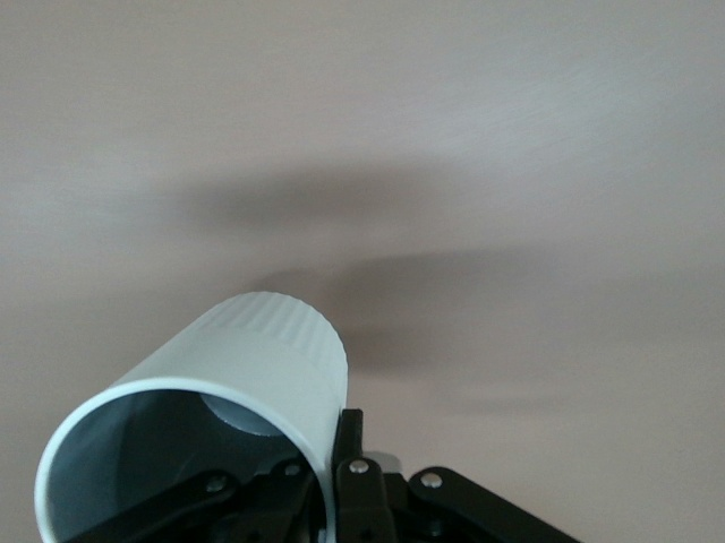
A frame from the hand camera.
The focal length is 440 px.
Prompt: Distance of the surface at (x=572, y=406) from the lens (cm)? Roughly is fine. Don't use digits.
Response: twenty-six centimetres

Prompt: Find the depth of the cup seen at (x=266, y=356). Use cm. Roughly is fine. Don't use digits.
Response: thirteen centimetres

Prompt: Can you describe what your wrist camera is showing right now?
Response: A white, hollow cylindrical object with a ribbed band near its far end is at the lower left, with its open end facing the camera. Black gripper fingers with metal screws hold its wall, one of them reaching inside the opening. Behind it is a plain, greyish-beige surface with soft shadows.

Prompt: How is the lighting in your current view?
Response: It is fairly dim and soft, with blurry shadows falling on the plain surface.

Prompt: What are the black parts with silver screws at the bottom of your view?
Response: The gripper's fingers

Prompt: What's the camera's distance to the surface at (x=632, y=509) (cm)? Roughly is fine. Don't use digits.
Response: twenty-seven centimetres

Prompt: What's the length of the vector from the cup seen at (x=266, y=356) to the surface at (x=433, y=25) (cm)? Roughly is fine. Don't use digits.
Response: eighteen centimetres

